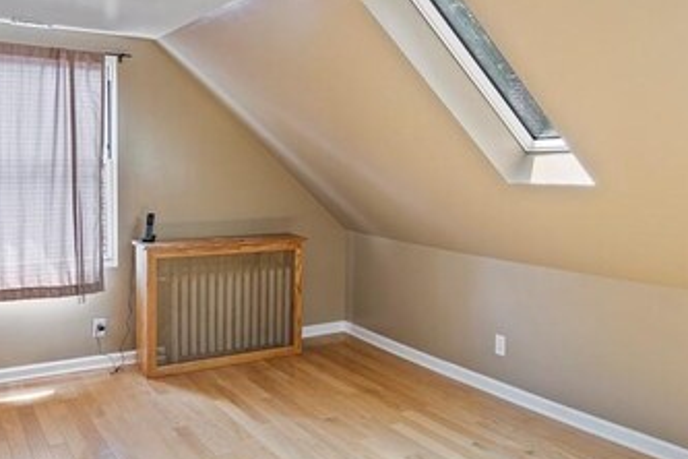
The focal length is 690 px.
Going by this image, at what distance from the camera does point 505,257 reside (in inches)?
156

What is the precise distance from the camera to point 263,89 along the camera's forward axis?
4.07 m

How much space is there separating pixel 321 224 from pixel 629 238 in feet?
9.26

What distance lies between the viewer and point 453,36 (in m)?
2.89

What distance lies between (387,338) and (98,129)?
8.06 feet

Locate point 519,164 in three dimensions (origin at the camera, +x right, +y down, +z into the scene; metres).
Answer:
(0.82, -0.31, 3.18)

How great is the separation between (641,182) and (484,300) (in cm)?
173

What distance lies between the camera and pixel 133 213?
4.64 metres

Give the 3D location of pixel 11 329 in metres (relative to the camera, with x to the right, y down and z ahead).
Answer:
(-2.03, 0.61, 4.30)

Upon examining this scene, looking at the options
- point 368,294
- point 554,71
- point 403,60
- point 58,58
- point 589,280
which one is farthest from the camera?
point 368,294

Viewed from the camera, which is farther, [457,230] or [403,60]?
[457,230]

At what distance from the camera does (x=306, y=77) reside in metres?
3.58

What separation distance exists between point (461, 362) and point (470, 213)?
3.66 ft

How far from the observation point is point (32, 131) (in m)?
4.16

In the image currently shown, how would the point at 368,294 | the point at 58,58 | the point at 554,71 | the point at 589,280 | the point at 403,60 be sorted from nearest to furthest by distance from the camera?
the point at 554,71
the point at 403,60
the point at 589,280
the point at 58,58
the point at 368,294

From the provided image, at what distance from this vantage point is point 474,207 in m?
3.63

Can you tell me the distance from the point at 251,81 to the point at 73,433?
2128mm

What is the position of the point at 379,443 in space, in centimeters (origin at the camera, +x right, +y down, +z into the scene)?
(17, 104, 340)

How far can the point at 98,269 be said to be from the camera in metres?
4.45

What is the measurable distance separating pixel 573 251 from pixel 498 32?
1425mm

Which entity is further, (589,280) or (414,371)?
(414,371)

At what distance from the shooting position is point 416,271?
4.75 metres

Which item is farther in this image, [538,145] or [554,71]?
[538,145]
